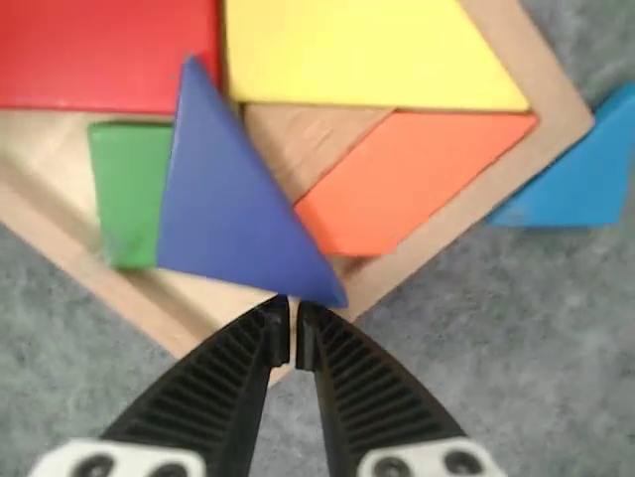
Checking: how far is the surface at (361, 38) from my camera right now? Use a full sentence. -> The surface at (361, 38) lies at roughly 9.6 cm from the camera.
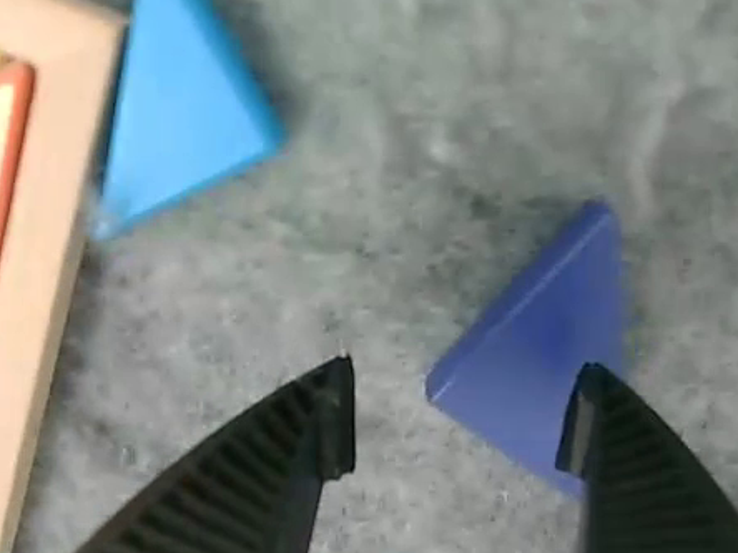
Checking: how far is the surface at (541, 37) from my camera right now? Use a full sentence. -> The surface at (541, 37) lies at roughly 11.1 cm from the camera.
